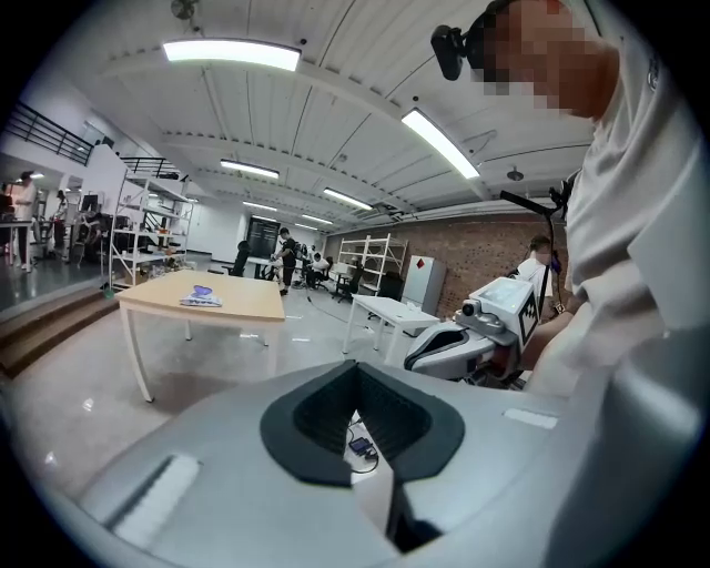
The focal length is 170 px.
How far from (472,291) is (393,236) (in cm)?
284.3

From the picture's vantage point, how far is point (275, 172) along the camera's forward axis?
280.4 cm

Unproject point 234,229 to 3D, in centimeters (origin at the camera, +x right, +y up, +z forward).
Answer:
(-484.2, 210.6, 584.8)

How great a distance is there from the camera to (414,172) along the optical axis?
2.609 meters

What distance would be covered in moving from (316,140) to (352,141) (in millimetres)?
586

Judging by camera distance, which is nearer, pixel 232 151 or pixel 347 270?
pixel 232 151

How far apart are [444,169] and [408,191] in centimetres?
119.5

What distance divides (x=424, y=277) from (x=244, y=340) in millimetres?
3038

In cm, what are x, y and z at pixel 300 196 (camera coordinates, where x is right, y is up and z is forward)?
(-164.3, 259.7, 474.3)

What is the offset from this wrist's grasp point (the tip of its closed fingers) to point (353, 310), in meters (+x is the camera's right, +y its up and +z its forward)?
(-0.006, -0.312, 1.924)

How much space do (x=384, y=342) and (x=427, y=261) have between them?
1673 mm

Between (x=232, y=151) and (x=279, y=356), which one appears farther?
(x=232, y=151)

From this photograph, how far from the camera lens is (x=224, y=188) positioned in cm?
462.1

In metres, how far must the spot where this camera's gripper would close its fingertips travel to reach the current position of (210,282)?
1.591

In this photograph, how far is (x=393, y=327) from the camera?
3406 millimetres

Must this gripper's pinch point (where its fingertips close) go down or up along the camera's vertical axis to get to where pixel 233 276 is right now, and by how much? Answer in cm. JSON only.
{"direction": "up", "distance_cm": 9.2}

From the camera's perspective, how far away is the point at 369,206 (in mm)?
3885

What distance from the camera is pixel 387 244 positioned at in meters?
4.071

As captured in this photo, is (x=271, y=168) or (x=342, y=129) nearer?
(x=342, y=129)

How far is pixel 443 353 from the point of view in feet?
0.548

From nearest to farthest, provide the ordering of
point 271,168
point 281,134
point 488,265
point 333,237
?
point 281,134
point 488,265
point 271,168
point 333,237

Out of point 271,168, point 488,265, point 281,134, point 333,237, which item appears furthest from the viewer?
point 333,237

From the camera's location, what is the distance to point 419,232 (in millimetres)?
4016

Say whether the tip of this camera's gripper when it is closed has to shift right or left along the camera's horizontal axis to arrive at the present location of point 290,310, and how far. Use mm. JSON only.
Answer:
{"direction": "left", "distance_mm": 1275}

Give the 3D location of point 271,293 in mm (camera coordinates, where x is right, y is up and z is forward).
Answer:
(-684, -109, 1314)

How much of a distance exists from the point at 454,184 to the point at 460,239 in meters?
1.078

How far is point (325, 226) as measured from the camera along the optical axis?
20.400 ft
